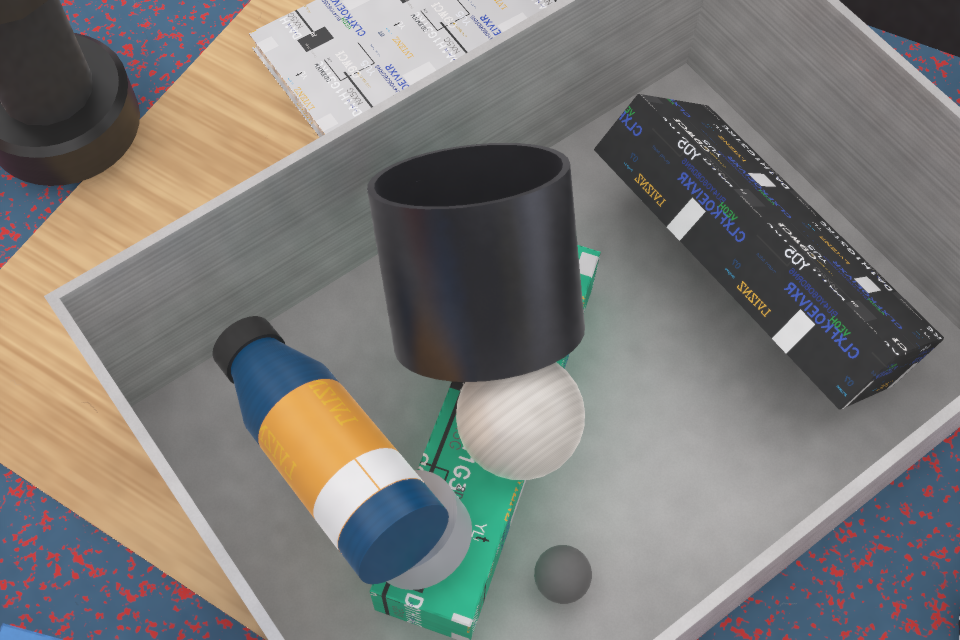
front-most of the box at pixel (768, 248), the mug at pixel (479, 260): The mug.
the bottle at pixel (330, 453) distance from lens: 46.5 cm.
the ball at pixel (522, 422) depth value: 48.4 cm.
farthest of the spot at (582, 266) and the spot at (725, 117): The spot at (725, 117).
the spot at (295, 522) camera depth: 55.6 cm.
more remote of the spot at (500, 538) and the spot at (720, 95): The spot at (720, 95).
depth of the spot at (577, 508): 56.2 cm.
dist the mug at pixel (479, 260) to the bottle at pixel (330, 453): 9.8 cm.
